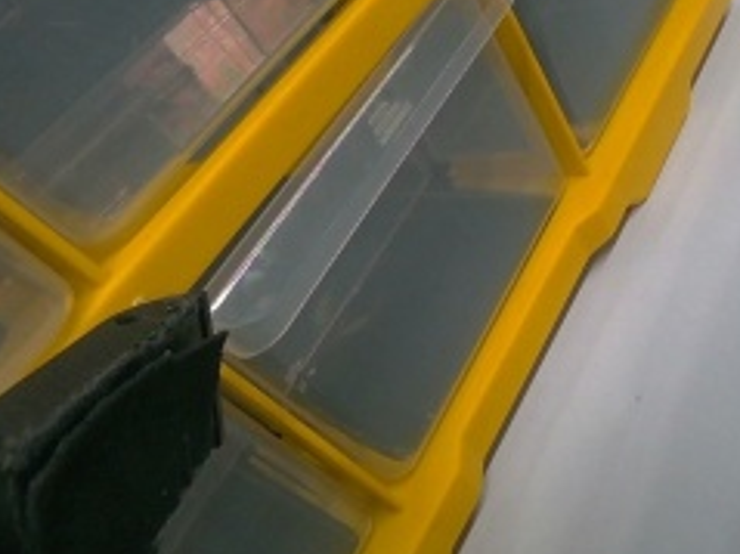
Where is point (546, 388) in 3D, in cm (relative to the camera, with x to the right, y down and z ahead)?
(5.5, 3.5, 20.4)

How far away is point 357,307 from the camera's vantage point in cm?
16.1

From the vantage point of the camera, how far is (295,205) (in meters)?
0.14

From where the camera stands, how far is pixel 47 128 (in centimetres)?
11.9

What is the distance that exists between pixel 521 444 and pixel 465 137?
0.09 metres

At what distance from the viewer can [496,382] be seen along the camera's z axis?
0.617 ft

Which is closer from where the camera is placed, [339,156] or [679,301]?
[339,156]

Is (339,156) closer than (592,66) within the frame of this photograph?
Yes

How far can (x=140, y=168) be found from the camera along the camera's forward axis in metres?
0.13

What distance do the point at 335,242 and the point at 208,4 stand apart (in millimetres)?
51

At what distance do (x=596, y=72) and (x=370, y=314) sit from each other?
4.78 inches

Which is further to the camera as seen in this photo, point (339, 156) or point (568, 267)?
point (568, 267)

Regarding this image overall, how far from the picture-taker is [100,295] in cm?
12.1

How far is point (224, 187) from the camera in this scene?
0.13 m

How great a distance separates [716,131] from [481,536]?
166 mm

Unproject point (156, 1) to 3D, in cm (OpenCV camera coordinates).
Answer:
(-3.8, -5.0, 12.8)

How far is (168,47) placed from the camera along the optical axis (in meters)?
0.13

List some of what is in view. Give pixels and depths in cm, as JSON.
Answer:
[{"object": "bottom-row drawer", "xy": [400, 258], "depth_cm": 16.9}]
